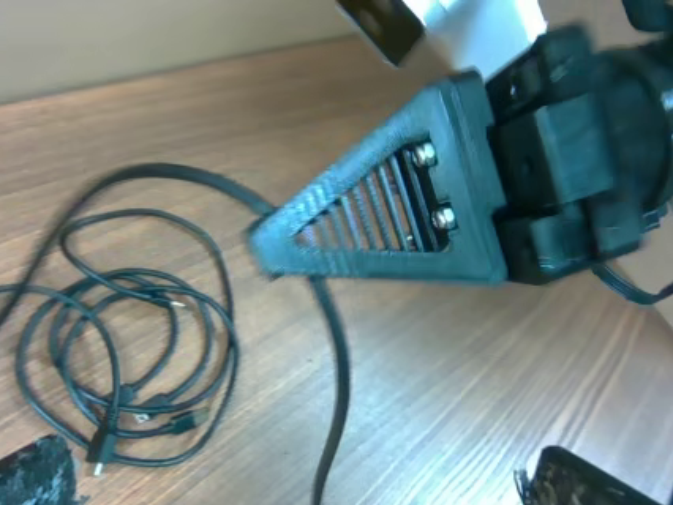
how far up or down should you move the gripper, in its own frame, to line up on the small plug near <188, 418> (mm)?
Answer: down: 213
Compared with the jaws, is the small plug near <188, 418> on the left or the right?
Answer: left
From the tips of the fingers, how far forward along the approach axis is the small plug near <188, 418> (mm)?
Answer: 260
